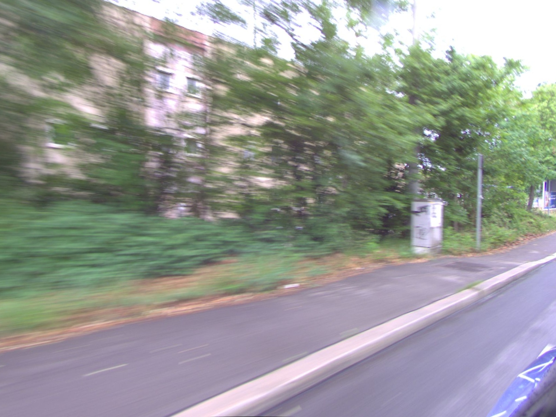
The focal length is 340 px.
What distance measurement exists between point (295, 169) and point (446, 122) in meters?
4.85

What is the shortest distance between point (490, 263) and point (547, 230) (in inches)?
532

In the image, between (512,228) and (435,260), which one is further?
(512,228)

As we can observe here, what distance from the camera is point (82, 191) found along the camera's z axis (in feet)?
25.8

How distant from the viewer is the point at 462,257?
960 cm

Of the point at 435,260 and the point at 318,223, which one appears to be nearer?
the point at 318,223

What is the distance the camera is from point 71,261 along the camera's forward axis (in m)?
4.51

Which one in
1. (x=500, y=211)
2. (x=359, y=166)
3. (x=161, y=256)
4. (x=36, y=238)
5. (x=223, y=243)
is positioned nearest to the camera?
(x=36, y=238)

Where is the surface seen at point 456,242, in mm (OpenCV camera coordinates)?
(5253, 963, 10631)

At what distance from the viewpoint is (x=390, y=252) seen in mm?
9372

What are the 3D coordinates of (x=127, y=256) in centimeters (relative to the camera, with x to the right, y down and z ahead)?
(-221, 67, 491)

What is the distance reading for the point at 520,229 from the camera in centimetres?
1617

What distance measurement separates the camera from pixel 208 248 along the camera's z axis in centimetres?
593

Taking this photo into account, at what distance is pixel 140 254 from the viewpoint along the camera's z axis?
16.9 feet

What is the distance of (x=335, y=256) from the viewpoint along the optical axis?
7709mm

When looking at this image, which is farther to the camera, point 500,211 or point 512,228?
point 500,211

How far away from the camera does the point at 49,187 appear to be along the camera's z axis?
8.00 m

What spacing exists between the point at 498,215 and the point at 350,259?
12.2 meters

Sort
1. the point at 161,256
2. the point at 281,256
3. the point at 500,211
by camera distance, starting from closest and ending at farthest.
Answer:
the point at 161,256
the point at 281,256
the point at 500,211

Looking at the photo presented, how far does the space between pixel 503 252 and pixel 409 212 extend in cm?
296

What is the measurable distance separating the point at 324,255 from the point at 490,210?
43.5 ft

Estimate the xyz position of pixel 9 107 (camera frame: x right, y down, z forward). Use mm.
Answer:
(-5404, -1950, 6557)

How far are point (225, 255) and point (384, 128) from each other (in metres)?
4.64
